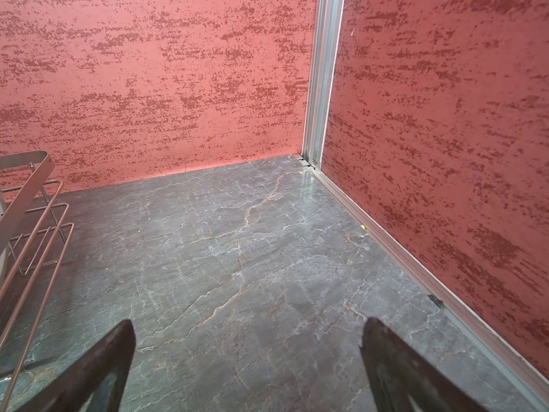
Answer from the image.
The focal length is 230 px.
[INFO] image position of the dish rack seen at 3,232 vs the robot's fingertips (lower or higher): higher
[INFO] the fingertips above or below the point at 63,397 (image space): above
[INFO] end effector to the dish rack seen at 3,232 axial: 8.7 centimetres
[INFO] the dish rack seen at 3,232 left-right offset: left 18.0 centimetres
